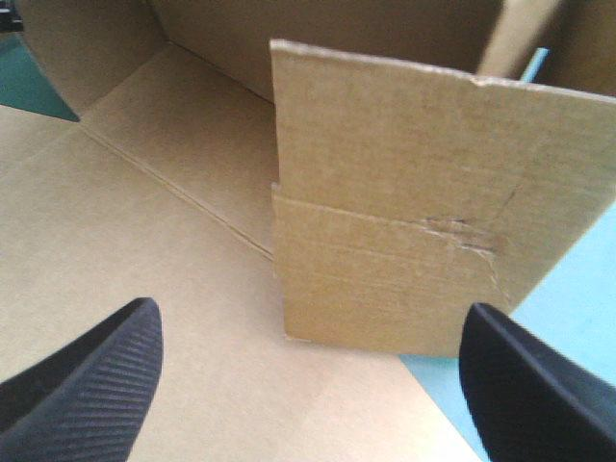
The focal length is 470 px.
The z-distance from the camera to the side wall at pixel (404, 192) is 15.6 cm.
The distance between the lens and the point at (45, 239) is 32.5 cm.
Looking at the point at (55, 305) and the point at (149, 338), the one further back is the point at (55, 305).
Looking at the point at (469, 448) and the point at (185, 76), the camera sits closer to the point at (469, 448).
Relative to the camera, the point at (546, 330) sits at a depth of 27.4 cm.
